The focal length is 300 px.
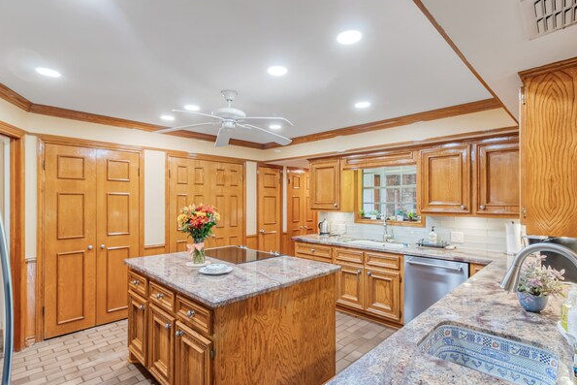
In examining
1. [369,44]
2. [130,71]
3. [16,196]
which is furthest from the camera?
[16,196]

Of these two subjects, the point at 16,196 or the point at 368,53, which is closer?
the point at 368,53

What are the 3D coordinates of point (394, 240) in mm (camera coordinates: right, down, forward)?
(1441, 651, 4110)

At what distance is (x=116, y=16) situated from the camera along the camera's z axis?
1609 mm

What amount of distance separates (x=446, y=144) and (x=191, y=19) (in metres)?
2.93

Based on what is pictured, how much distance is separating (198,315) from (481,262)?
2.62 meters

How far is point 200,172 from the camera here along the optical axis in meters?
4.50

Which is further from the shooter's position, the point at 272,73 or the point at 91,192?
the point at 91,192

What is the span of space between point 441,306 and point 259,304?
108cm

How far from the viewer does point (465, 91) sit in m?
2.77

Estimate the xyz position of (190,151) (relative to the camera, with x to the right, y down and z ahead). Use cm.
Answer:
(-145, -60, 439)

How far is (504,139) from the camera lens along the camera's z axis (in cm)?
304

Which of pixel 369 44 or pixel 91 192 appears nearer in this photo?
pixel 369 44

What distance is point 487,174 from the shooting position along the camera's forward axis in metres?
3.15

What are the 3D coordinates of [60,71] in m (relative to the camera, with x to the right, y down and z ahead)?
(-1.78, -0.95, 2.30)

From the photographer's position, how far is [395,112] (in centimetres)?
344

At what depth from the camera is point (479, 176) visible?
3.18 meters

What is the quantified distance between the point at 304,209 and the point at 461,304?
4.71 metres

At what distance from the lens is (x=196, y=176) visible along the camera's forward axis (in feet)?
14.6

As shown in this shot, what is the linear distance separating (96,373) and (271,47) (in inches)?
119

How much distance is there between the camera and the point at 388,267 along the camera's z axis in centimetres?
354

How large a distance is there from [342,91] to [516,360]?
2245 mm

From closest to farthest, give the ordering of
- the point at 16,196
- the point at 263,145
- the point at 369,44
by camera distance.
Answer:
the point at 369,44
the point at 16,196
the point at 263,145
